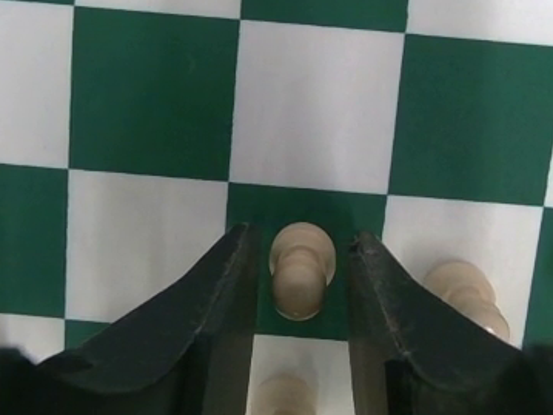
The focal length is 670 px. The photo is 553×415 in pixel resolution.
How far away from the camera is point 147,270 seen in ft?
0.529

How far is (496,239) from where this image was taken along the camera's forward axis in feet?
0.510

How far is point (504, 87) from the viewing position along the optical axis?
14.7 centimetres

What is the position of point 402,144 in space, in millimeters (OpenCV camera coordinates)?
(29, -15, 151)

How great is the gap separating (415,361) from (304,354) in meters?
0.093

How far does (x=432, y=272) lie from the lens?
0.157 metres

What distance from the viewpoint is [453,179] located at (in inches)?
6.01

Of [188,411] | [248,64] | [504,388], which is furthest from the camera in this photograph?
[248,64]

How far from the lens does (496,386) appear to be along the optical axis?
0.138ft

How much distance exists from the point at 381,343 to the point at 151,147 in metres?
0.086

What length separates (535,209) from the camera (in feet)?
0.503

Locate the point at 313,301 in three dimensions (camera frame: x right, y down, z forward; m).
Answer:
(0.008, 0.019, 0.140)

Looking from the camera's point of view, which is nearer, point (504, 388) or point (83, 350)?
point (504, 388)

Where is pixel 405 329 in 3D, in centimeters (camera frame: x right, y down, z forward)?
(1.7, 1.6, 8.7)

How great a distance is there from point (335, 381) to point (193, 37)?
0.089 m

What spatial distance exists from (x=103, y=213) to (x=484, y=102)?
9.1 cm

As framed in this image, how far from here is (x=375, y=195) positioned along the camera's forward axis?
0.154 meters

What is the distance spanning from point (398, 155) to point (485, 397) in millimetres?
112

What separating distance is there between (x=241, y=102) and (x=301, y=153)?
0.018 m

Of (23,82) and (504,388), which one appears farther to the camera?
(23,82)

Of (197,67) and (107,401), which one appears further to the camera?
(197,67)

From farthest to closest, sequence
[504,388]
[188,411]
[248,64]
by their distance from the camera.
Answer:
1. [248,64]
2. [188,411]
3. [504,388]

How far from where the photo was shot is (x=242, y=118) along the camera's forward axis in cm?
15.1
